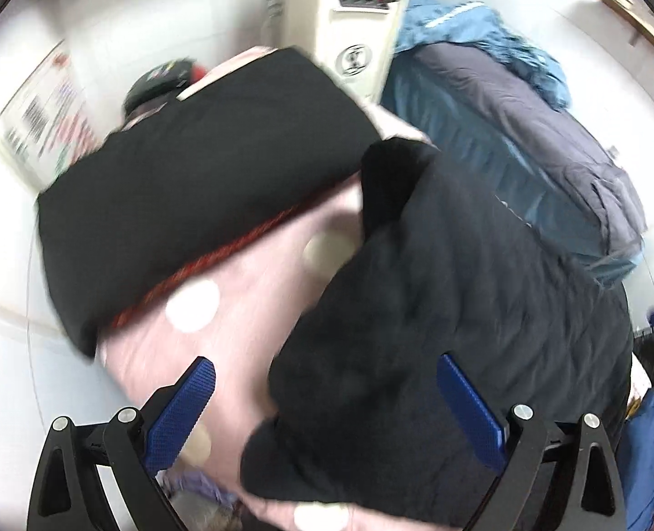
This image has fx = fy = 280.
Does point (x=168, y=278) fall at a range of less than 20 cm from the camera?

nope

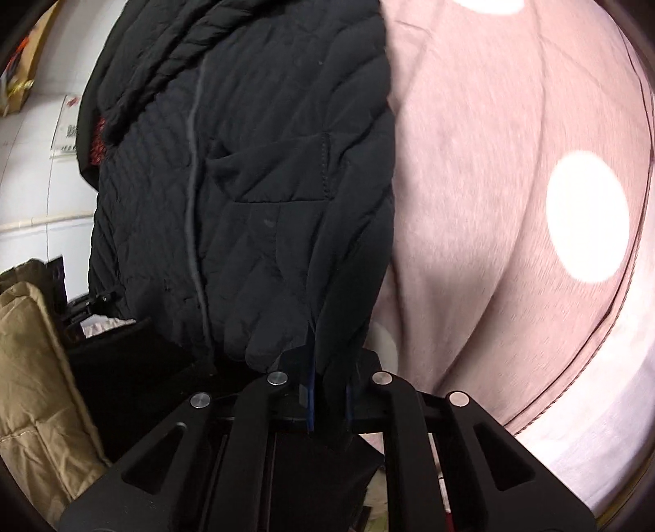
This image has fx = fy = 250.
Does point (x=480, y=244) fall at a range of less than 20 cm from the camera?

yep

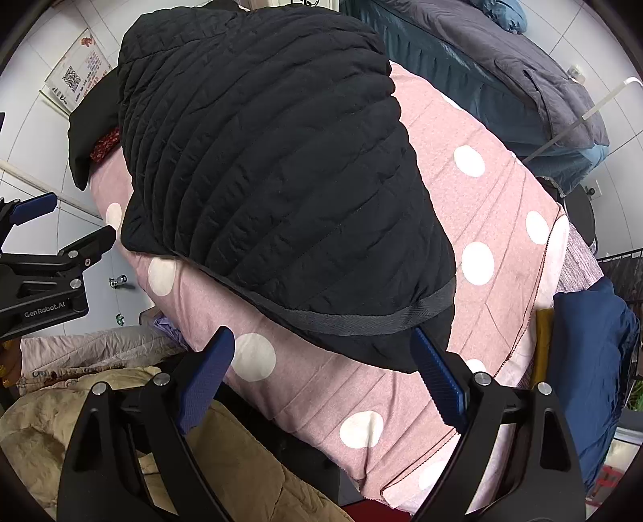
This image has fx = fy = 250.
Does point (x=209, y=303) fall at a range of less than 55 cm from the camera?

yep

